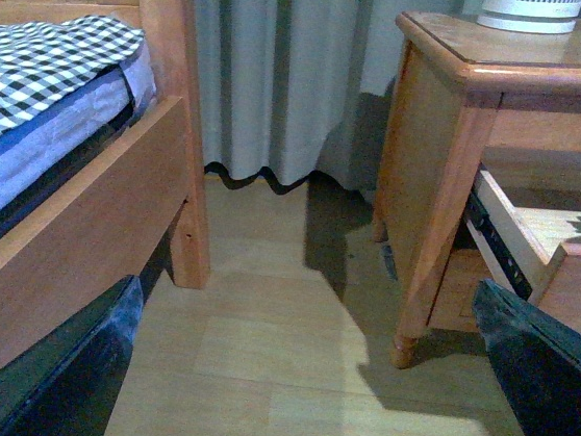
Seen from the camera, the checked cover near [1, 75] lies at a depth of 33.7 cm.
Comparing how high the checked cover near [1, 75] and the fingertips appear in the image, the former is higher.
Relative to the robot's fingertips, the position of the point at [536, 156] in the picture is higher.
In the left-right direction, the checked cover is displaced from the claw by 22.7 cm left.
